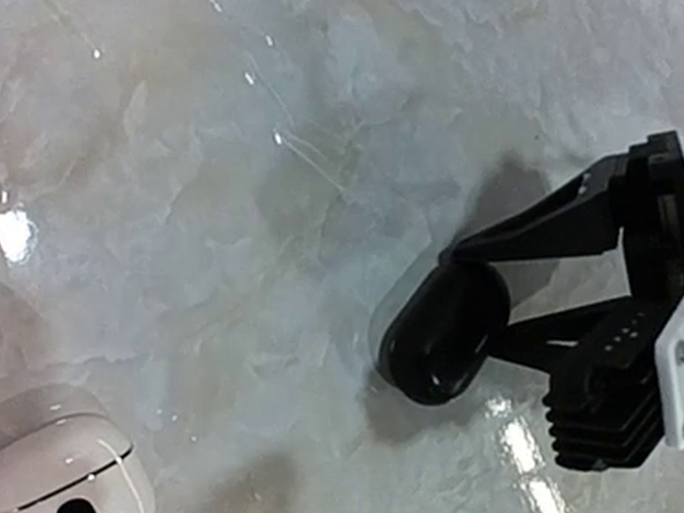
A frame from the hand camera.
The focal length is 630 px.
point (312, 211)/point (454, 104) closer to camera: point (312, 211)
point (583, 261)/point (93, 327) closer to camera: point (93, 327)
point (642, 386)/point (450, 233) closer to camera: point (642, 386)
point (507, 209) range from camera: 29 cm
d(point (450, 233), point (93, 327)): 16 cm
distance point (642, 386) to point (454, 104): 17 cm
